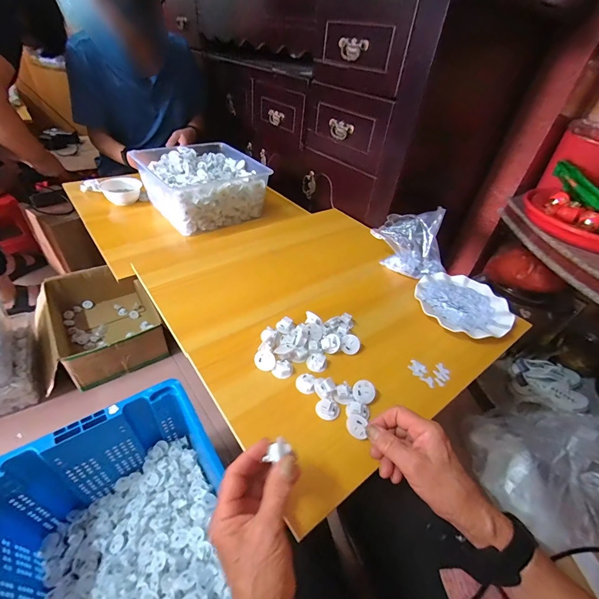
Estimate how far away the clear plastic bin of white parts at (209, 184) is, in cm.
93.2
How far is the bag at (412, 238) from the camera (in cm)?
70.6
